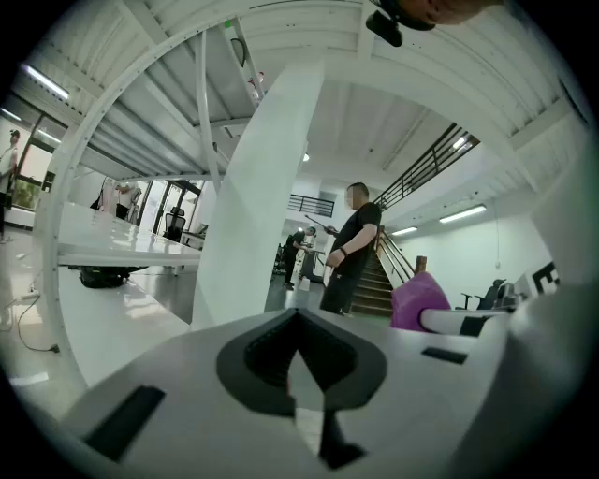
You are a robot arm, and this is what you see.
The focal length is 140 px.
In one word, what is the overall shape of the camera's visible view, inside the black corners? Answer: Round
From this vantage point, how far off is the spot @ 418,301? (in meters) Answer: The distance between the lens and the spot @ 418,301 is 0.14 metres.
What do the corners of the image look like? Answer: The corners are dark because of the round fisheye view.
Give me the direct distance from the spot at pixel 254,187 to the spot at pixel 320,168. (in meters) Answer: A string stretched from the spot at pixel 254,187 to the spot at pixel 320,168 would measure 6.16 metres.
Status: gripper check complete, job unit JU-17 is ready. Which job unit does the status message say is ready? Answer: Job unit JU-17
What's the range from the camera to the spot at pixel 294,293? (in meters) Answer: The camera is separated from the spot at pixel 294,293 by 2.76 metres.
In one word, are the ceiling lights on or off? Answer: On
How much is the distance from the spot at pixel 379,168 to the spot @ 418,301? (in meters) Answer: Measured in 3D, the distance from the spot at pixel 379,168 to the spot @ 418,301 is 6.88 metres.
